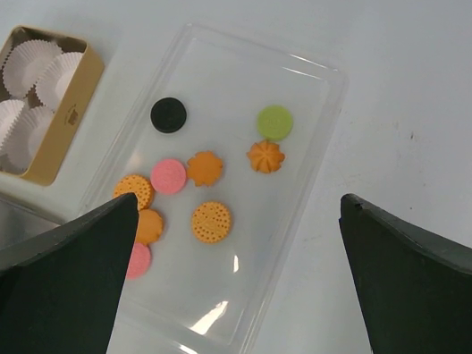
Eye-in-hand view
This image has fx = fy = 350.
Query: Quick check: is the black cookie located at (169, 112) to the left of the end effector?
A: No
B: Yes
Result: B
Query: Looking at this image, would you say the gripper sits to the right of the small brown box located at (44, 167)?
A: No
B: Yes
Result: B
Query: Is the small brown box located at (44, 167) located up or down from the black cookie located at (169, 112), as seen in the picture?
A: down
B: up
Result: A
